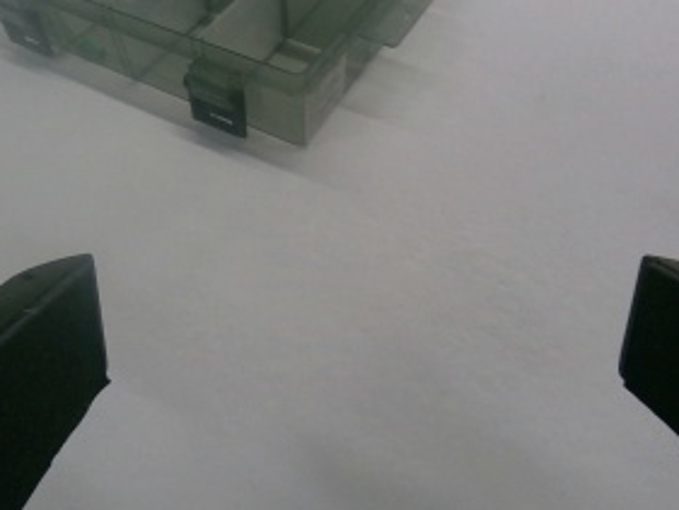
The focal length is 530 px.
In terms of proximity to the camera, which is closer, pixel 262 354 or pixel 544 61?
pixel 262 354

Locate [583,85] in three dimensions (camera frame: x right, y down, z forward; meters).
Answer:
(0.117, -0.082, 0.258)

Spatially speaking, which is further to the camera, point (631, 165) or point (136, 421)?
point (631, 165)

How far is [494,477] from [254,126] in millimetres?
164

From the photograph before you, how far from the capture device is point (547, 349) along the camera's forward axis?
0.185 metres

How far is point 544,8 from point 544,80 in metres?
0.061

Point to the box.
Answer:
(199, 30)

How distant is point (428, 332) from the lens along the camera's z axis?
0.186m

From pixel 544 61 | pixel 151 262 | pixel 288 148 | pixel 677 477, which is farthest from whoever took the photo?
pixel 544 61

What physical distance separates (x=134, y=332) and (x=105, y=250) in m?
0.039

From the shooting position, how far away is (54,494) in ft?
0.501

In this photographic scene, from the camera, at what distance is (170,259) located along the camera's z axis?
19.7 cm

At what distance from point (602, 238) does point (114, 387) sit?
0.620ft

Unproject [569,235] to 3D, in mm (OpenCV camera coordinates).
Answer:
(90, -8, 210)

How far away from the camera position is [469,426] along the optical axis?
0.555 ft

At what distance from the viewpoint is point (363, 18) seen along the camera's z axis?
216 mm

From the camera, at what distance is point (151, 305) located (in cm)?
18.7

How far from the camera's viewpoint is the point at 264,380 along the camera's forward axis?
0.571ft
